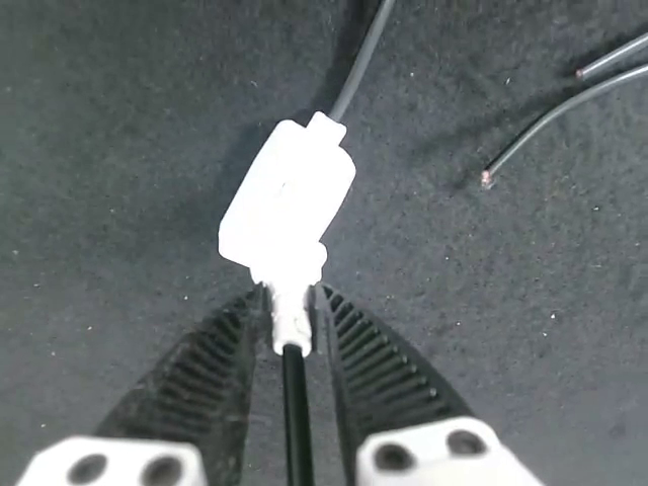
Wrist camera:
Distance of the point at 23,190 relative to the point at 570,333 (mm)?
Somewhere around 235 millimeters.

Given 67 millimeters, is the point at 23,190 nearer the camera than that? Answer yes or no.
No.

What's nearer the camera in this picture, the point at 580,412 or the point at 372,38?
The point at 372,38 is in front.

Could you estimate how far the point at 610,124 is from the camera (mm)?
That's 166 millimeters.

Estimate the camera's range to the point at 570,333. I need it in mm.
The point at 570,333 sits about 218 millimeters away.

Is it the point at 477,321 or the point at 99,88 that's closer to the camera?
The point at 99,88 is in front.

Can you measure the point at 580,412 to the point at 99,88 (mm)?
Close to 276 millimeters.

